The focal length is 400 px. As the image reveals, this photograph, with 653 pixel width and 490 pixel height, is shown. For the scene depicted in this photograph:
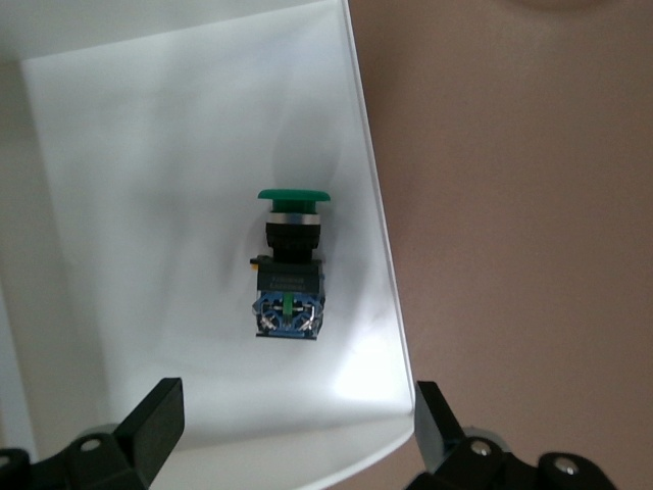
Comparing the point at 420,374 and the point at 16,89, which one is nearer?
the point at 16,89

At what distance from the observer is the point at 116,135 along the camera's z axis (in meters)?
0.242

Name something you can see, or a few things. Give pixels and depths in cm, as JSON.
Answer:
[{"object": "green-capped button", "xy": [290, 271], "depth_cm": 20.9}, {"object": "drawer", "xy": [153, 153], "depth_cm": 24.2}]

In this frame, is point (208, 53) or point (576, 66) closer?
point (208, 53)

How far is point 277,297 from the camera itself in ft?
0.687

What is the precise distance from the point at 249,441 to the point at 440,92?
0.278 m

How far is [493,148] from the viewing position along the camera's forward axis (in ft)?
0.966

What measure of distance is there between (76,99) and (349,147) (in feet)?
0.563

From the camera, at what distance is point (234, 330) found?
245 mm

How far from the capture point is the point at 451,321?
0.300 metres

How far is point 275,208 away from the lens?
21.4 cm

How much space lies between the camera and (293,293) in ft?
0.685

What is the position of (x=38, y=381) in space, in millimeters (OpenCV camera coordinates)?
(-183, 85, 246)

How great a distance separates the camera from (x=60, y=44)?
0.769ft

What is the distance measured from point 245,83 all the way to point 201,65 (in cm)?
2.9

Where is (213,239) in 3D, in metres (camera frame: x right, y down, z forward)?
(-0.071, -0.004, 0.242)

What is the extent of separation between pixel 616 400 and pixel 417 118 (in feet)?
0.850
